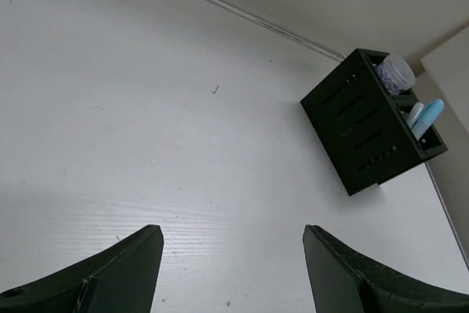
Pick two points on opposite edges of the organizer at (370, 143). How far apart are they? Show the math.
Real span ~ 18.7 cm
Opposite edges: (341, 63), (399, 174)
Span in the image = sqrt((399 - 341)**2 + (174 - 63)**2) = 125 px
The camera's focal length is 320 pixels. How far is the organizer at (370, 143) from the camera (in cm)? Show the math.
Depth = focal length * real span / span in the image = 320 * 18.7 / 125 = 47.9 cm
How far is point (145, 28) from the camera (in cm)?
43.5
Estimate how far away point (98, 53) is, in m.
0.378
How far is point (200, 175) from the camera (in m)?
0.385
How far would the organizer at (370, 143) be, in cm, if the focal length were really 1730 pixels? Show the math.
Depth = focal length * real span / span in the image = 1730 * 18.7 / 125 = 258.8 cm
